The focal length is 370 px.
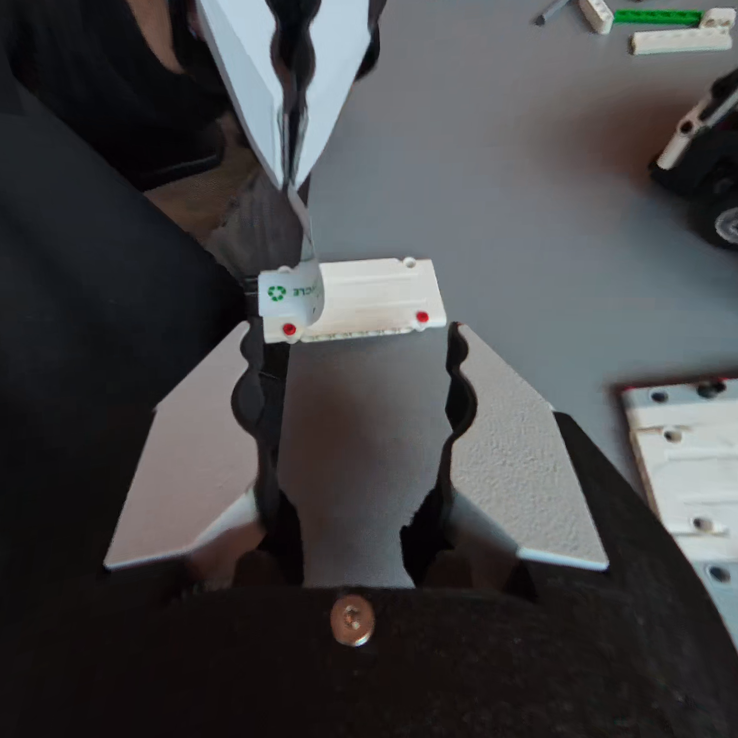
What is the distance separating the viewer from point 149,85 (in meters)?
0.245

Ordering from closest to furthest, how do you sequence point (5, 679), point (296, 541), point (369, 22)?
point (5, 679) → point (369, 22) → point (296, 541)

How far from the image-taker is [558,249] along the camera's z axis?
0.639 ft

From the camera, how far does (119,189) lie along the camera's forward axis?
24.4 centimetres

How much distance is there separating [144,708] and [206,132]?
0.401 metres

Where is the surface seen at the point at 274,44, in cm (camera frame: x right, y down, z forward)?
(-3.2, -11.1, 12.5)

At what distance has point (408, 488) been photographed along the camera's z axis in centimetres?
16.8

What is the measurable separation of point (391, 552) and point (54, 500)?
0.508 feet

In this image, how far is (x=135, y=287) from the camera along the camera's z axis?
0.767 ft

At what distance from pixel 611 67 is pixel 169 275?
31.6 cm

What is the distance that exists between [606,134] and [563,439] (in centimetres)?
21.8

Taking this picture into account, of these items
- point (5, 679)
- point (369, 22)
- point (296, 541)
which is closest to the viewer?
point (5, 679)

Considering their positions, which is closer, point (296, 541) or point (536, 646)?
point (536, 646)

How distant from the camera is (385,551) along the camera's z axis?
0.527ft

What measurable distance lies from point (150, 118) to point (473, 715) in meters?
0.366

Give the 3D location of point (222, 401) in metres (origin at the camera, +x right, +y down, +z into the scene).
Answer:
(-0.037, 0.008, 0.093)

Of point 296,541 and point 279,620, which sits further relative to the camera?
point 296,541

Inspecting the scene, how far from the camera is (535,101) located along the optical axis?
231 millimetres

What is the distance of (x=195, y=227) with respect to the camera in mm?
1170

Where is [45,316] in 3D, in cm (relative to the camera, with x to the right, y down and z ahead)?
(-15.8, -2.6, 17.7)

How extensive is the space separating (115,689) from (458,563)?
47mm

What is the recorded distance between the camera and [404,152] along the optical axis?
23.5cm
